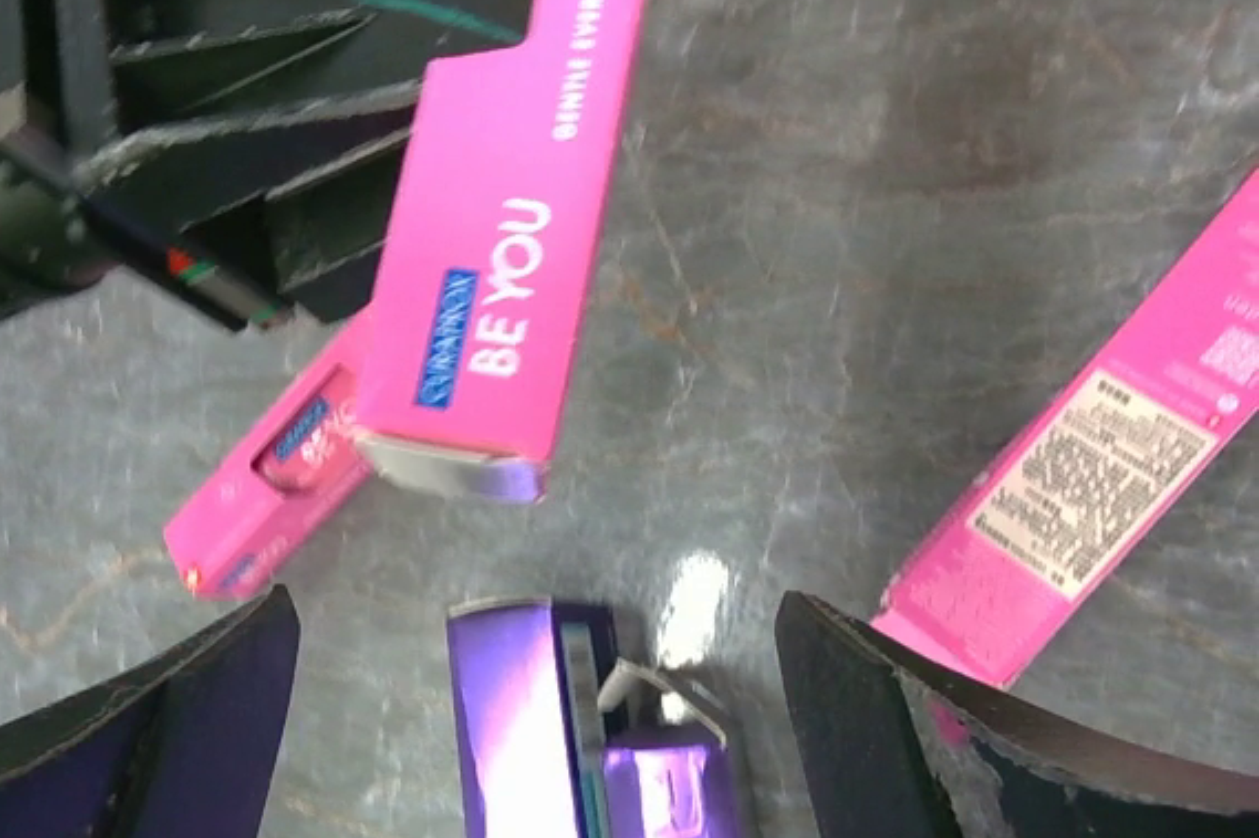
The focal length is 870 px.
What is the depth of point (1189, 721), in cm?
23.7
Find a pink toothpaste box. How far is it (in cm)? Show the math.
Location: (1085, 483)
Edge pixels: (1060, 394), (1175, 497)
Size in pixels = sqrt((1175 - 1060)^2 + (497 - 394)^2) = 154 px
Physical size: about 3.8 cm
Depth = focal length * physical size / size in pixels = 870 * 3.8 / 154 = 21.5 cm
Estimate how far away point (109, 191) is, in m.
0.150
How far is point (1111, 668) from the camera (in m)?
0.247
